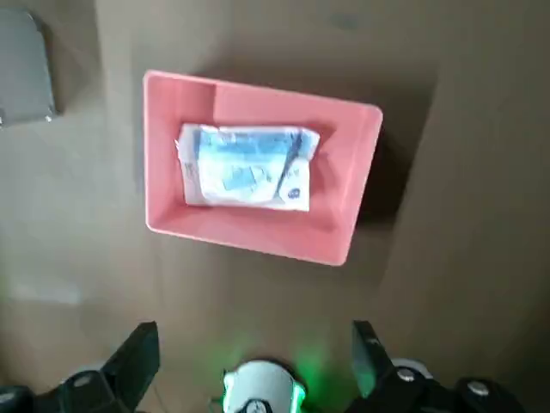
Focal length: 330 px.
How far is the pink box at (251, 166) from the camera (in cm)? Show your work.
True size ≈ 25.6 cm
Opposite edges: (238, 247), (264, 88)
Apparent size = sqrt((264 - 238)^2 + (247 - 88)^2) = 161 px
Distance from the camera = focal length * true size / apparent size = 330 * 25.6 / 161 = 52.5 cm
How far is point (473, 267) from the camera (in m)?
0.60
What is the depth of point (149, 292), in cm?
71.9
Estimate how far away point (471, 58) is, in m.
0.47
